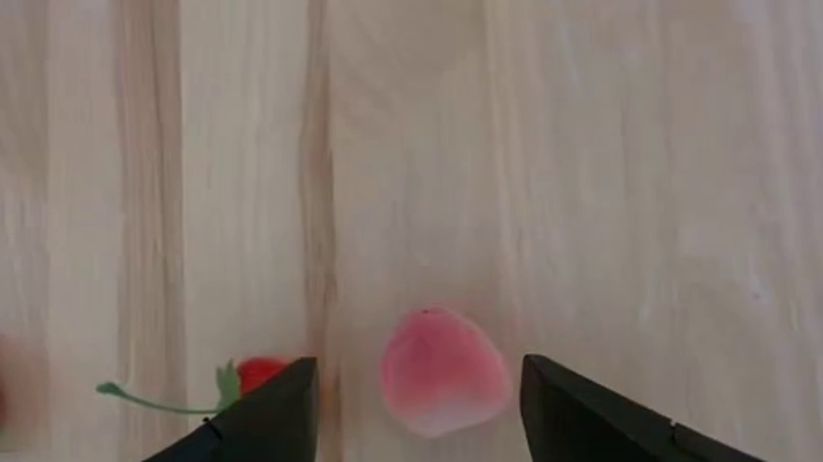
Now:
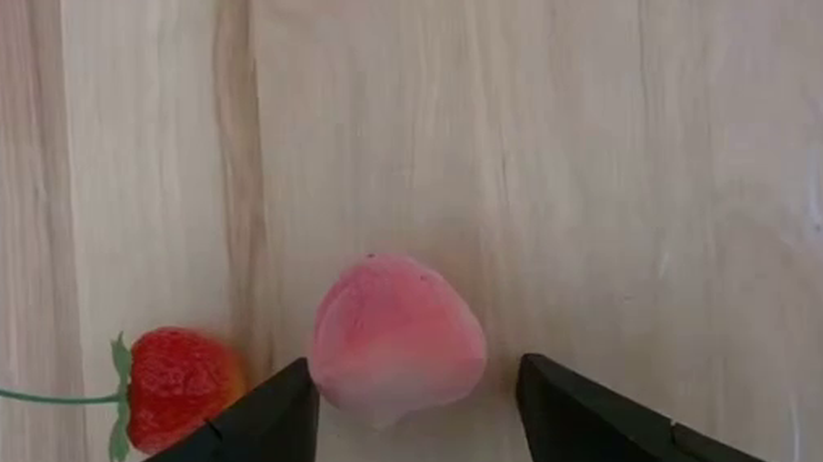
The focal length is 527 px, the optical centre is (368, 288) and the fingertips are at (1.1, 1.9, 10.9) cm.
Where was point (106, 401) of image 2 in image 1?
[207, 412]
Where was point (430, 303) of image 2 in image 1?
[472, 350]
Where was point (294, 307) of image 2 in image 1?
[357, 345]
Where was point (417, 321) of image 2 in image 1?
[462, 364]
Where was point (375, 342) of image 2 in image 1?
[430, 380]
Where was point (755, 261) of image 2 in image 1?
[710, 319]
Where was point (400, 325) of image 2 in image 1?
[449, 367]
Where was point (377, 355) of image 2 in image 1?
[429, 384]
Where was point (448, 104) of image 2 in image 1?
[479, 186]
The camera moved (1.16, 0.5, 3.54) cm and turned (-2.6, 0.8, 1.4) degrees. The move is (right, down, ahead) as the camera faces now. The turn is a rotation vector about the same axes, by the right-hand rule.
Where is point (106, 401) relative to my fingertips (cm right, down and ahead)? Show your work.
In image 1: (207, 412)
Lens distortion: small
With the camera's turn undone = (207, 412) rotated by (2.6, -0.8, -1.4) degrees = (203, 391)
Parallax in x = 203 − 106 = 97 px
Pixels from centre = 203 − 368 = -165 px
Depth = (focal length × move right − pixels from centre × move ahead) ÷ parallax = (527 × 1.16 − (-165) × 3.54) ÷ 97 = (611.32 − (-584.1)) ÷ 97 = 1195.42 ÷ 97 = 12.3 cm
Right of the camera = (x − centre x) × depth ÷ focal length = (106 − 368) × 12.3 ÷ 527 = -6.1 cm
Down from the camera = (y − centre y) × depth ÷ focal length = (401 − 288) × 12.3 ÷ 527 = 2.6 cm
Offset = (right, down, depth) − fingertips = (-6.1, 2.6, 12.3) − (1.1, 1.9, 10.9) = (-7.2, 0.7, 1.4) cm
Between the fingers? no
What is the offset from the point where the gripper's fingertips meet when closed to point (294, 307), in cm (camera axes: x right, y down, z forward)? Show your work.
In image 1: (357, 345)
Lens distortion: small
With the camera's turn undone = (357, 345) rotated by (2.6, -0.8, -1.4) degrees = (351, 321)
Parallax in x = 351 − 294 = 57 px
Pixels from centre = 351 − 368 = -17 px
Depth = (focal length × move right − pixels from centre × move ahead) ÷ parallax = (527 × 1.16 − (-17) × 3.54) ÷ 57 = (611.32 − (-60.18)) ÷ 57 = 671.5 ÷ 57 = 11.8 cm
Right of the camera = (x − centre x) × depth ÷ focal length = (294 − 368) × 11.8 ÷ 527 = -1.7 cm
Down from the camera = (y − centre y) × depth ÷ focal length = (307 − 288) × 11.8 ÷ 527 = 0.4 cm
Offset = (right, down, depth) − fingertips = (-1.7, 0.4, 11.8) − (1.1, 1.9, 10.9) = (-2.8, -1.5, 0.9) cm
Between the fingers? maybe
